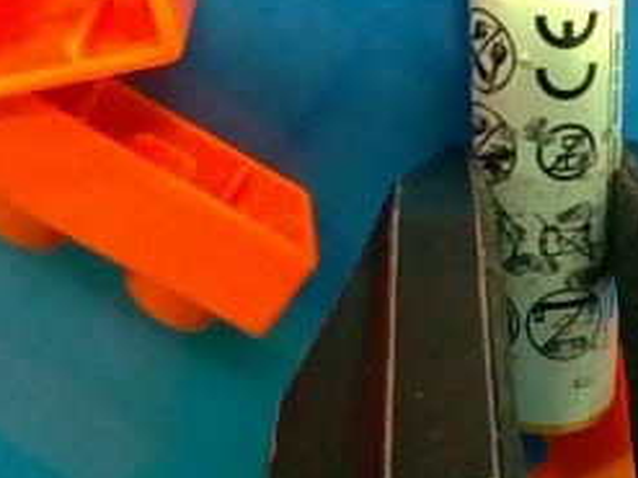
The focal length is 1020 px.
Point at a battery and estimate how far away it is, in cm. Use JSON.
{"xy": [546, 171], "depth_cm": 9.2}
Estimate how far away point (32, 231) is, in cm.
9.6
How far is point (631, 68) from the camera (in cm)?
11.0
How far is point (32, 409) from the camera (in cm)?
10.9
